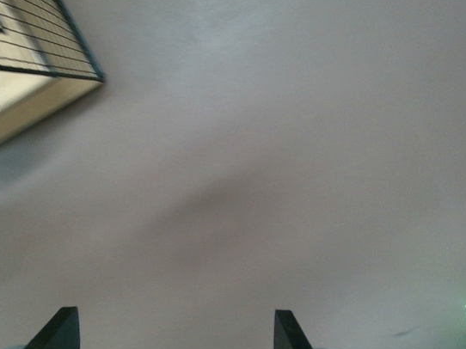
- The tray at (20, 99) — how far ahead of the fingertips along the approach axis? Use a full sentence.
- Depth-wise, along the approach, the tray at (20, 99) lies in front of the fingers by 15.5 cm.
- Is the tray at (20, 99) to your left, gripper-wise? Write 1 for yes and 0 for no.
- 1
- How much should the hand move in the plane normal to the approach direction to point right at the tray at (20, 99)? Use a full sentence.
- In gripper coordinates, pointing the fingers straight at the tray at (20, 99) calls for a shift of 15.3 cm left and 13.1 cm up.
